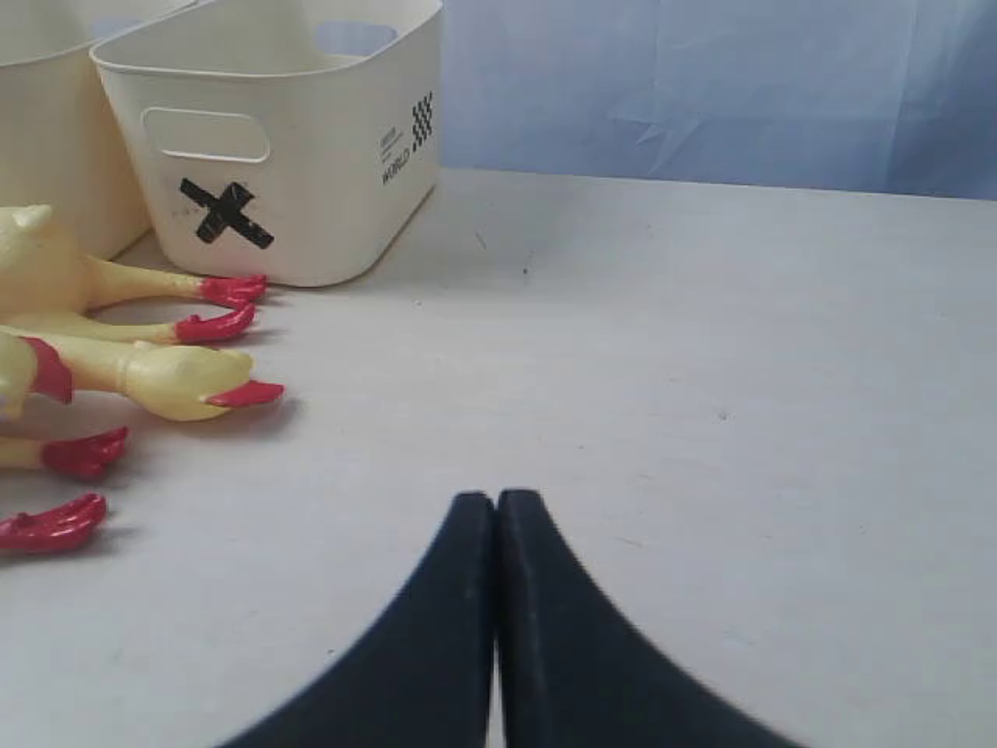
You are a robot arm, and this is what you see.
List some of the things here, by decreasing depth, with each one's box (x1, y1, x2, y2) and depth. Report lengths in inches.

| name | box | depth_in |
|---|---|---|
| beige plastic bin | [0, 0, 192, 257] | 18.9 |
| beige plastic bin | [92, 0, 442, 287] | 17.4 |
| yellow rubber chicken | [0, 206, 266, 344] | 17.1 |
| yellow rubber chicken | [0, 326, 284, 421] | 14.7 |
| yellow rubber chicken | [0, 332, 128, 553] | 13.9 |

